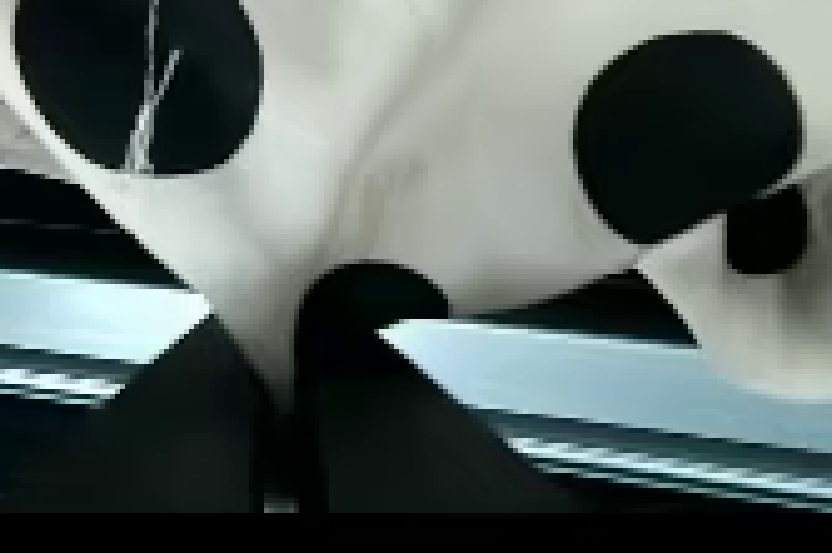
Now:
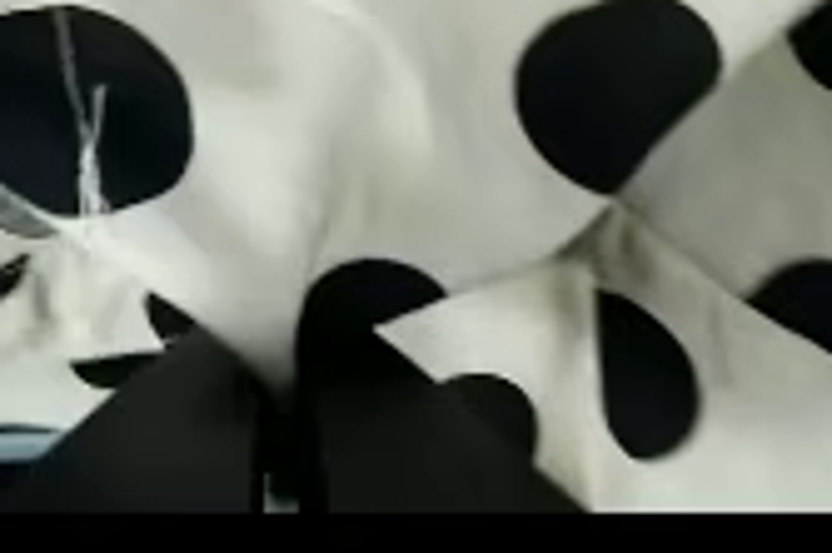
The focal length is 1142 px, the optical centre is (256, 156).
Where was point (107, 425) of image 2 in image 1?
on the gripper
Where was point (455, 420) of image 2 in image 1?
on the gripper
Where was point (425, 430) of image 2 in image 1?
on the gripper
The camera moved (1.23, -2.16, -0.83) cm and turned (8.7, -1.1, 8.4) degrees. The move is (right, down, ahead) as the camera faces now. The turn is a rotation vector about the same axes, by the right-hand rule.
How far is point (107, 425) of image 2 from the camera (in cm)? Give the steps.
Same point in image 1: it moves with the camera, so can't triangulate
Depth ≈ 13.8 cm
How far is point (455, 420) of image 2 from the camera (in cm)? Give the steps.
Same point in image 1: it moves with the camera, so can't triangulate
Depth ≈ 14.1 cm
